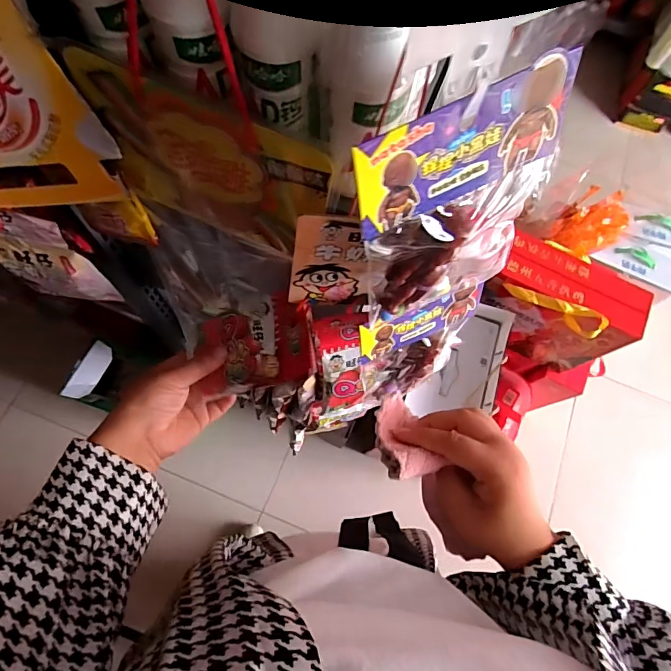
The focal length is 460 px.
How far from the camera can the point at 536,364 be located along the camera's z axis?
1.26m

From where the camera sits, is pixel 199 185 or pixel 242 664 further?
pixel 199 185

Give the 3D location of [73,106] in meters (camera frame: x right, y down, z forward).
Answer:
(-0.174, -0.152, 0.302)

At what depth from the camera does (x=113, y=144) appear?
331 millimetres

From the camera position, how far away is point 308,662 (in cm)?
19.4

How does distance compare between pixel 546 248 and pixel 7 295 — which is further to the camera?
pixel 7 295

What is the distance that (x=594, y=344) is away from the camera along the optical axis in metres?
1.02

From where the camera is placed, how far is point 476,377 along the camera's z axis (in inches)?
38.96

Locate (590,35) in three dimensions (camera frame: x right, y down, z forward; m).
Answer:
(1.112, -1.309, 1.988)

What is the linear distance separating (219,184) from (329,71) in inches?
5.38

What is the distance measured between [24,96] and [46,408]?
1321 millimetres

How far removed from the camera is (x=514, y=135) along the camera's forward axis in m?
0.23

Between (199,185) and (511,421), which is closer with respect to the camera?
(199,185)

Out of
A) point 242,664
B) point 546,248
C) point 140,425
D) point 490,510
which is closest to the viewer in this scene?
point 242,664

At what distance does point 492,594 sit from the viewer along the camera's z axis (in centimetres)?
34.9

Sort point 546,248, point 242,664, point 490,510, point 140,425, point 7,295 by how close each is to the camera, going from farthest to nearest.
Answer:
point 7,295
point 546,248
point 140,425
point 490,510
point 242,664

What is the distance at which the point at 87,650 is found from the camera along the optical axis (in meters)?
0.29

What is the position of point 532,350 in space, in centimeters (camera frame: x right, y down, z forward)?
(54.5, 4.1, 126.0)

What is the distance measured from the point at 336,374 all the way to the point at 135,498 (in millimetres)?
206

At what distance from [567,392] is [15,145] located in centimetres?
128.9

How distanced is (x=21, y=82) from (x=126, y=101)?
0.216 feet

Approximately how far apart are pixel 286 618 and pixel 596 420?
1.96 metres

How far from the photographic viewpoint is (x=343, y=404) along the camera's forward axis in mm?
499
